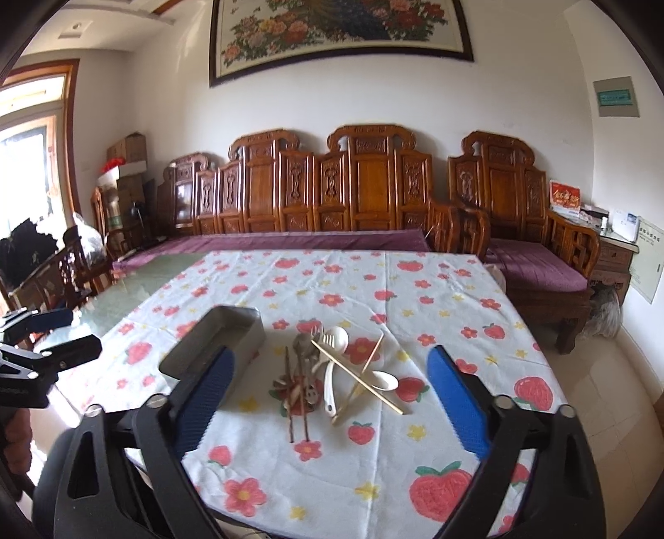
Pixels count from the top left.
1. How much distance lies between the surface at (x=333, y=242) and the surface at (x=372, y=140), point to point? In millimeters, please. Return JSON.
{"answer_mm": 662}
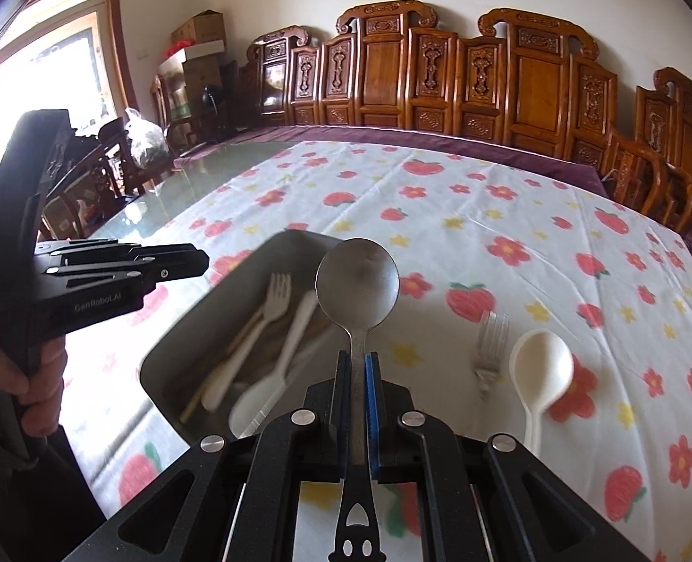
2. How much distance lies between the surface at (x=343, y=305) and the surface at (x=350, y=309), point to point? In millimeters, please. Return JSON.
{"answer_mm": 4}
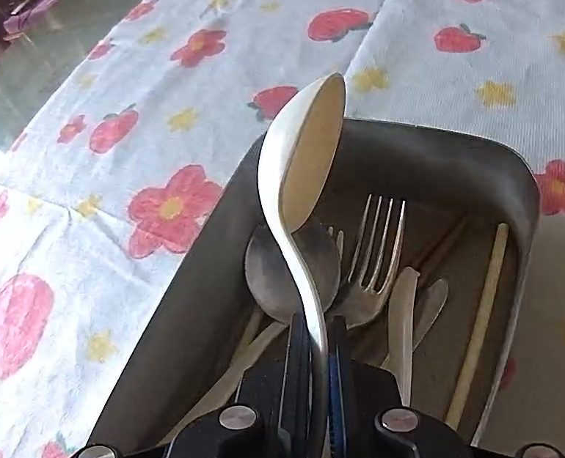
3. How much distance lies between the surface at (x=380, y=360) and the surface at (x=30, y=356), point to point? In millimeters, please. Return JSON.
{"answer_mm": 212}
